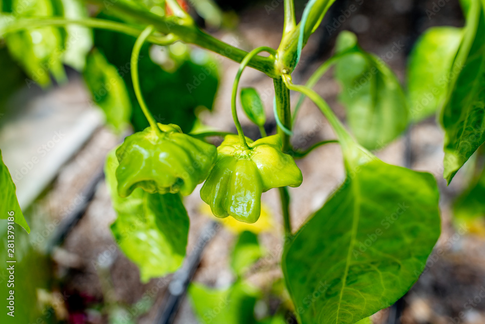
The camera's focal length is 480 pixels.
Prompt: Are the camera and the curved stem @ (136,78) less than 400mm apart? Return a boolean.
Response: true

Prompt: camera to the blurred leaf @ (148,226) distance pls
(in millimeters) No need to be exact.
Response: 304mm

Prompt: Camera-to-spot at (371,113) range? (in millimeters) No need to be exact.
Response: 418mm

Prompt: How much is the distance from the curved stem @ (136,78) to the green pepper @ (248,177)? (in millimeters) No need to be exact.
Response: 76mm

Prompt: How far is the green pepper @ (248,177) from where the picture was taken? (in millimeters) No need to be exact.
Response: 227mm

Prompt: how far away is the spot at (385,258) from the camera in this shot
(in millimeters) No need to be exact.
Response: 224mm

